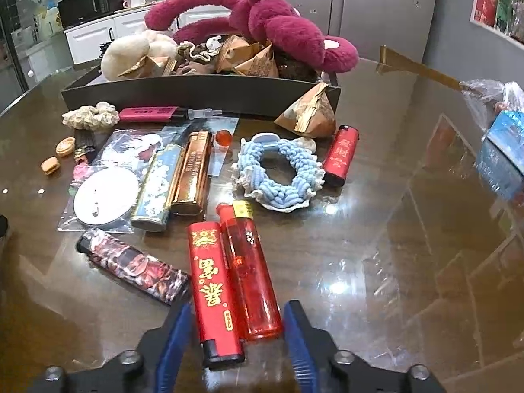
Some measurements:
Q: For an observer way out past the pink plush toy and the red lighter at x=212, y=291, facing the camera, which would be the foreground object, the red lighter or the pink plush toy?
A) the pink plush toy
B) the red lighter
A: A
Q: Rotate this image 180 degrees: would the pink plush toy then appear higher than the red lighter?
A) yes
B) no
A: B
Q: If the robot collected items in top-down order as shown in the photo, which of the red lighter or the pink plush toy would be collected earlier?
A) the pink plush toy
B) the red lighter
A: A
